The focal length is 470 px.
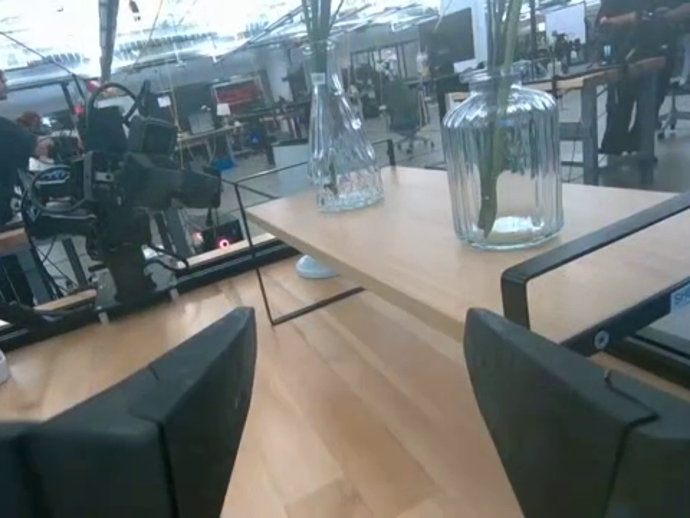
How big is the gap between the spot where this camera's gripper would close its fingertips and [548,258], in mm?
93

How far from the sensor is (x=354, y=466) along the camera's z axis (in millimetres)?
331

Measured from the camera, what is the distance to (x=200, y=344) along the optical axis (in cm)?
8.3

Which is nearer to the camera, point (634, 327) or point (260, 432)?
point (634, 327)

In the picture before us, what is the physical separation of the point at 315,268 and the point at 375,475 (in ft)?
1.33

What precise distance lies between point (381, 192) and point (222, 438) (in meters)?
0.39

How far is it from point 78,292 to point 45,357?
24.5 cm

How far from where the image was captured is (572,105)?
11.500ft

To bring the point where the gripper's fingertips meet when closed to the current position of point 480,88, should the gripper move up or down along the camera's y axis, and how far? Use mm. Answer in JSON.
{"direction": "up", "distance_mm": 111}

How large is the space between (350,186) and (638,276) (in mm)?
268

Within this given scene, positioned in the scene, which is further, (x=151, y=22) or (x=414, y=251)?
(x=151, y=22)

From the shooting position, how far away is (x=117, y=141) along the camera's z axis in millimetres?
576

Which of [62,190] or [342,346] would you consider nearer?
[342,346]

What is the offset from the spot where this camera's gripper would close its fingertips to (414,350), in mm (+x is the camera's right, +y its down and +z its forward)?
(65, 71, 352)

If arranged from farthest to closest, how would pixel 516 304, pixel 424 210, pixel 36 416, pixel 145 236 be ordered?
pixel 145 236, pixel 36 416, pixel 424 210, pixel 516 304

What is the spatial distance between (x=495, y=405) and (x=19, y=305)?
0.75 m

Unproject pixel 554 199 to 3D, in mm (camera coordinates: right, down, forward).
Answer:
(114, -33, 261)

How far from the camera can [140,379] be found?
6.9 cm

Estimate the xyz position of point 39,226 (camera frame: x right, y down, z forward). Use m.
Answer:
(-0.414, -0.044, 0.596)

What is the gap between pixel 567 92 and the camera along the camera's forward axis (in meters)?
3.46

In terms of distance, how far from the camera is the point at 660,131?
152.18 inches

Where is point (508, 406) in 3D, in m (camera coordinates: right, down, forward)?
(0.030, 0.028, 0.088)

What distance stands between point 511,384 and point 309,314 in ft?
1.63

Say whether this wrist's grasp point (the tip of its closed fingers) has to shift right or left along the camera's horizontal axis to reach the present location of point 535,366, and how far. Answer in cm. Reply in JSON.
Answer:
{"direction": "right", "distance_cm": 2.8}

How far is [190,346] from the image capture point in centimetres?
8.2

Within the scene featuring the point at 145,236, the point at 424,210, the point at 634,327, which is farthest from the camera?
the point at 145,236

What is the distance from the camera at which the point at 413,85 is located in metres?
3.96
